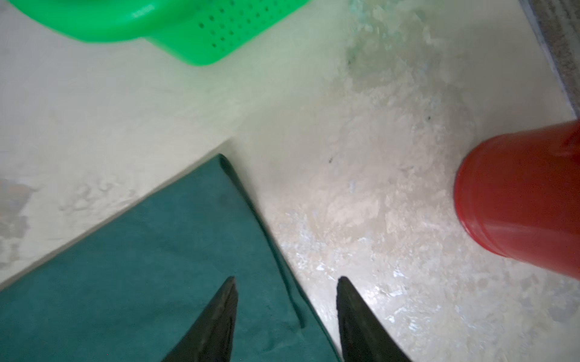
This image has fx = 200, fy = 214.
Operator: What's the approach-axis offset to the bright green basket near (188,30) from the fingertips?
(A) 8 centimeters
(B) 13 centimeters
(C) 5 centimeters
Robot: (A) 8 centimeters
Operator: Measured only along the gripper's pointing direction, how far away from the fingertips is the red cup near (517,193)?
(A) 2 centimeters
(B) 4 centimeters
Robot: (B) 4 centimeters
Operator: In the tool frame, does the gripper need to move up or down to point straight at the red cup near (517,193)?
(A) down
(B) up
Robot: (B) up
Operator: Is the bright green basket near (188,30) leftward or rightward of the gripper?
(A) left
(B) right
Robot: (A) left
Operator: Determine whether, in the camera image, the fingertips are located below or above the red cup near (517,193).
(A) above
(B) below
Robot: (B) below
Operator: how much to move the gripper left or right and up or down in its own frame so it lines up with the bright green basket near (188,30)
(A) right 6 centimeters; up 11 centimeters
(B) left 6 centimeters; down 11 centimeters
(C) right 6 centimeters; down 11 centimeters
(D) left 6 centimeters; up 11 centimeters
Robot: (D) left 6 centimeters; up 11 centimeters
